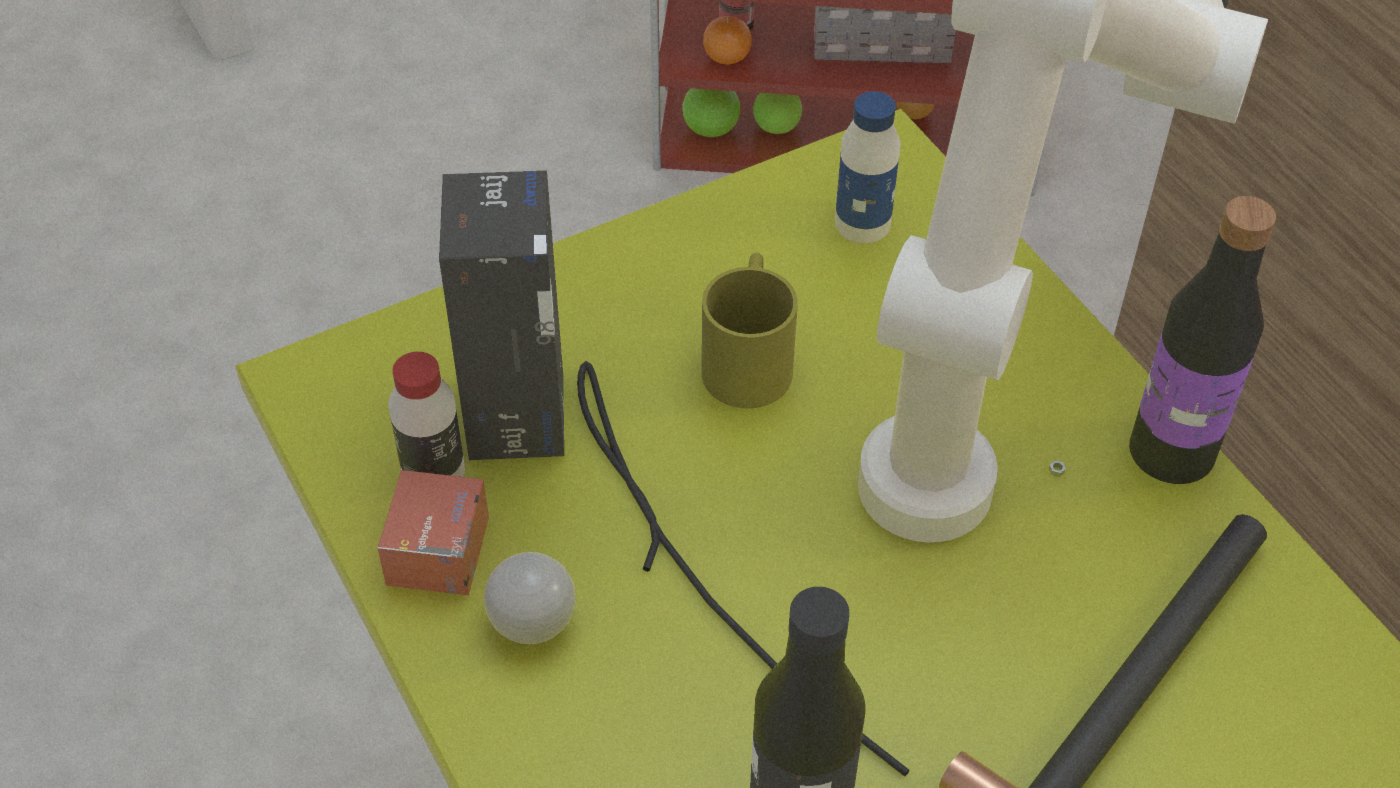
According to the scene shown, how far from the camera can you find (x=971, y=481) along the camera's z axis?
47.98 inches

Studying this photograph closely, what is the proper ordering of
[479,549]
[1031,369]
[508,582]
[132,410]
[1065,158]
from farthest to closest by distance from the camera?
[1065,158]
[132,410]
[1031,369]
[479,549]
[508,582]

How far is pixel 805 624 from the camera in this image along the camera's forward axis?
91.6cm

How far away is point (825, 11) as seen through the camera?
2.461 m

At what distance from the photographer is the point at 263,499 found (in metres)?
2.253

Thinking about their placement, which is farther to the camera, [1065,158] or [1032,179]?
[1065,158]

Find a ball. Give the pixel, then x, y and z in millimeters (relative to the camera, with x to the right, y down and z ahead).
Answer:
[529,598], at (-106, 127, 1136)

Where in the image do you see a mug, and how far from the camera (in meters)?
(748,357), 1.260 meters

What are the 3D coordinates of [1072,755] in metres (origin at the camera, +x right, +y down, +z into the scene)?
(0.223, 0.217, 1.100)

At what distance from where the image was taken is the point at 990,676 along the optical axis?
1.164 m

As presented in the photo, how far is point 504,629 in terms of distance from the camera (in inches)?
45.16

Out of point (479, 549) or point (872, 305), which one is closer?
point (479, 549)

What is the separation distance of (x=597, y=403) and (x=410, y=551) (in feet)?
0.642

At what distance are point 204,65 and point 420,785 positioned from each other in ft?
4.196

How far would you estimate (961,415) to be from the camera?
1155 millimetres

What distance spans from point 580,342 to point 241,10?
1.602m

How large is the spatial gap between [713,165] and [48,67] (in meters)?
1.026

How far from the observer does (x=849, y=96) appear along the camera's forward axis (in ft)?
8.196

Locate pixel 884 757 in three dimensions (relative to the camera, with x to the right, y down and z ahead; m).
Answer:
(0.113, 0.222, 1.122)
